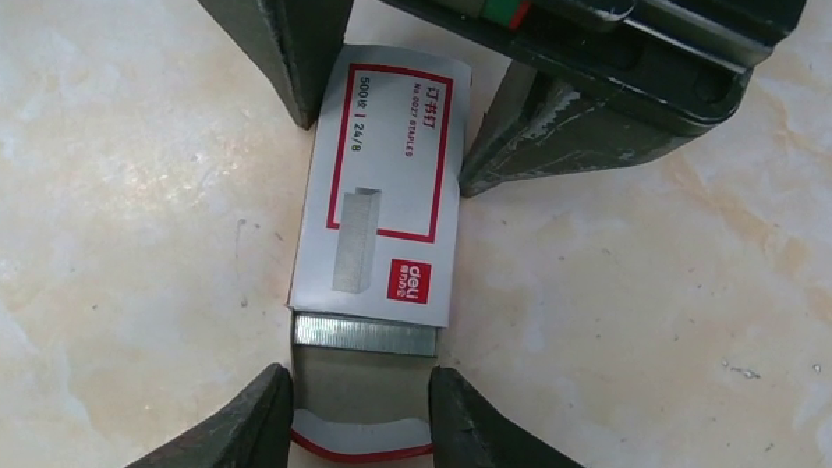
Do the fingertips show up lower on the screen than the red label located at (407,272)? Yes.
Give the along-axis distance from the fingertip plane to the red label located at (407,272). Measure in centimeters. About 2.0 centimeters, forward only.
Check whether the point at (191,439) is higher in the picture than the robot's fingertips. No.
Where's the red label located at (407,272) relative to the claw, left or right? I'm going with right.
